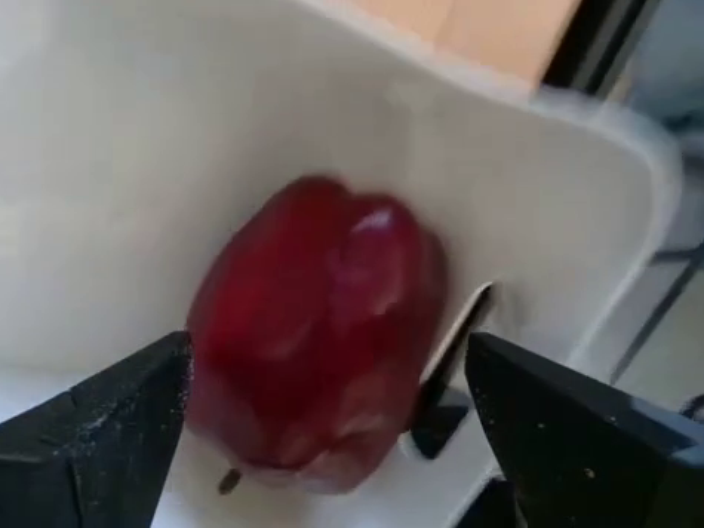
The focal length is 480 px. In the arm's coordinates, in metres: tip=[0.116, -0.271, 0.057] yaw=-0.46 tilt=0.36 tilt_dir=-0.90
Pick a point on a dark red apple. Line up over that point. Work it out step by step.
Dark red apple: pixel (317, 343)
Where the gripper would land: (313, 328)
Offset right in the picture: about 0.001 m
Offset up in the picture: about -0.004 m
Picture right, in the arm's axes = (cos(yaw), sin(yaw)) = (cos(-0.46), sin(-0.46)) = (0.896, -0.444)
Picture up, in the arm's axes = (-sin(yaw), cos(yaw)) = (0.444, 0.896)
Move = offset right * picture right + offset up * picture up = 0.001 * (0.896, -0.444) + (-0.004) * (0.444, 0.896) = (-0.001, -0.004) m
New position = tip + move = (0.116, -0.271) + (-0.001, -0.004) = (0.115, -0.275) m
Length of the move = sqrt((-0.001)^2 + (-0.004)^2) = 0.004 m
Already lined up (within 0.02 m)? 0.004 < 0.02, so yes
